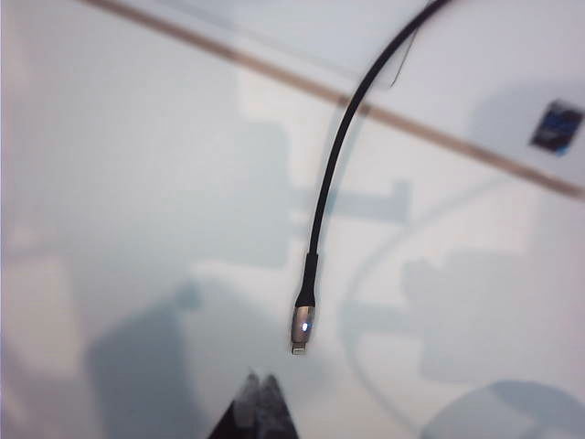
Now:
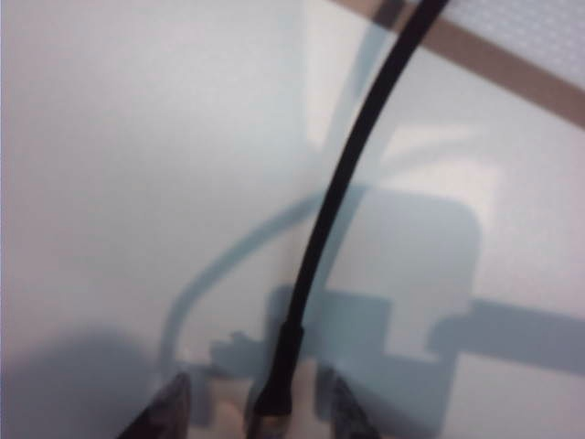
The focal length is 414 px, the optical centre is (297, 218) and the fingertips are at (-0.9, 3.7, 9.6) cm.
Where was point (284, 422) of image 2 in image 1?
[312, 310]
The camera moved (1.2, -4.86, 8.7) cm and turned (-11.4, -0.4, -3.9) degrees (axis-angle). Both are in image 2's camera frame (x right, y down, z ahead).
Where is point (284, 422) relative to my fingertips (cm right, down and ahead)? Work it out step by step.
Same point in image 1: (312, 310)
Lens distortion: small
With the camera's turn undone = (312, 310) rotated by (11.4, 0.4, 3.9) degrees = (311, 227)
Shift in y = 227 - 422 = -195 px
Pixels from centre = 227 - 218 = 9 px
Depth = (focal length * move down - pixels from centre * move ahead) / shift = (414 * (-4.86) - 9 * 8.7) / (-195) = (-2012.04 - 78.3) / (-195) = -2090.34 / (-195) = 10.7 cm
Right of the camera = (x - centre x) * depth / focal length = (284 - 297) * 10.7 / 414 = -0.3 cm
Down from the camera = (y - centre y) * depth / focal length = (422 - 218) * 10.7 / 414 = 5.3 cm
From the fingertips = (right, down, depth) - fingertips = (-0.3, 5.3, 10.7) - (-0.9, 3.7, 9.6) = (0.6, 1.6, 1.1) cm
Would closing now pinch that exact spot? no
